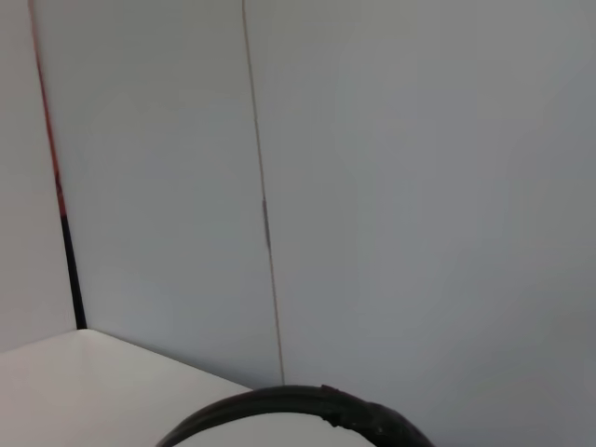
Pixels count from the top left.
estimated depth of the spot at pixel <34, 155>	76.7 cm
proximity winner the spot at pixel <535, 245> vs the spot at pixel <402, 314>	the spot at pixel <535, 245>
depth reading for the spot at pixel <438, 320>	43.8 cm
the spot at pixel <487, 382> depth value	42.0 cm
